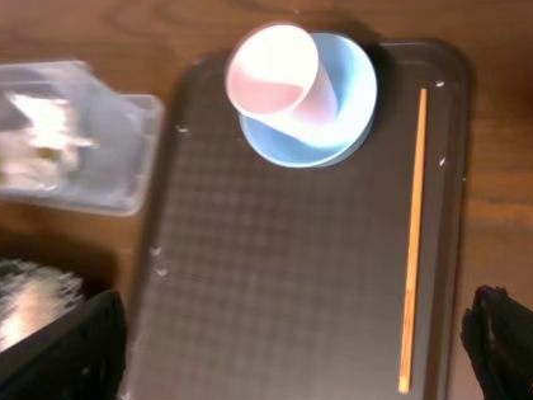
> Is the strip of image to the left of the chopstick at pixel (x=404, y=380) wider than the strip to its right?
yes
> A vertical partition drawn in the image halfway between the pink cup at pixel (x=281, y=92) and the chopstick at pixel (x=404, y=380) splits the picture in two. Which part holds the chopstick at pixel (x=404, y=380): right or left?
right
